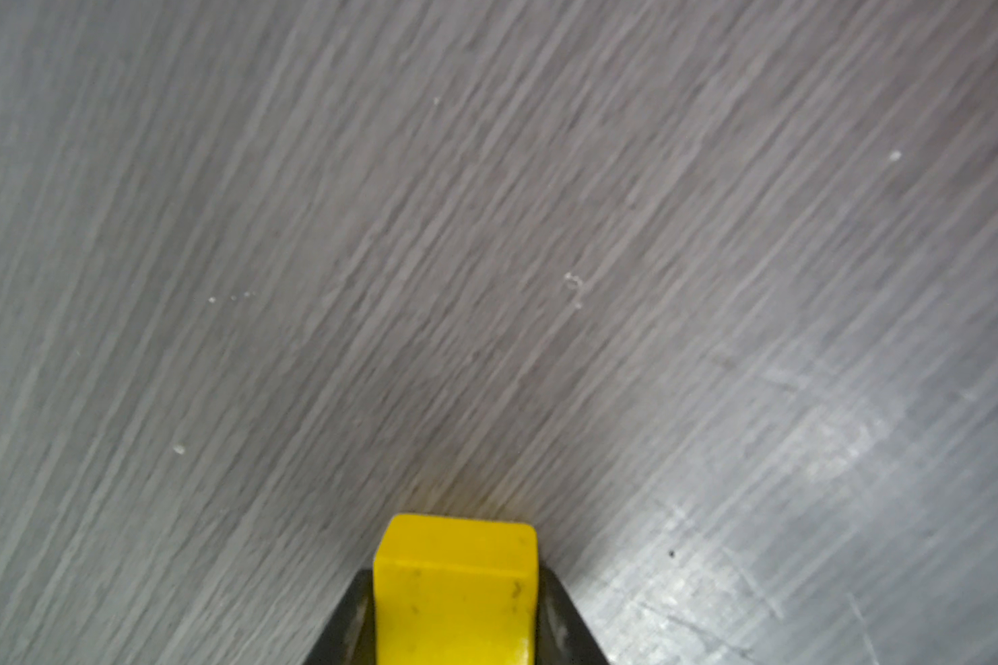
Figure out the distance from the fingertips to the small yellow block @ (456,571). (in cm)
Answer:
Around 1.9 centimeters
